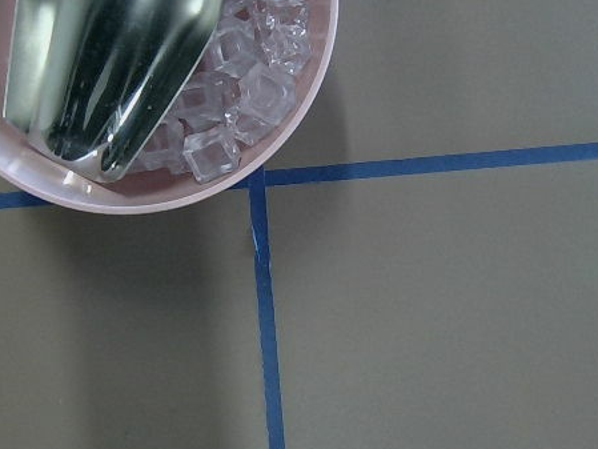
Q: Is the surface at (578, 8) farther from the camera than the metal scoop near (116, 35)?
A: Yes
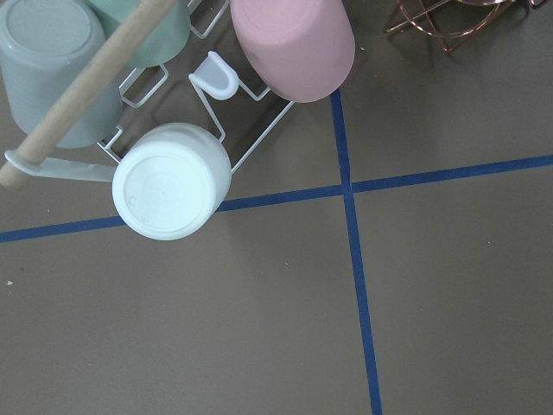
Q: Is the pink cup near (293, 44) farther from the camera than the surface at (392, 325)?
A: No
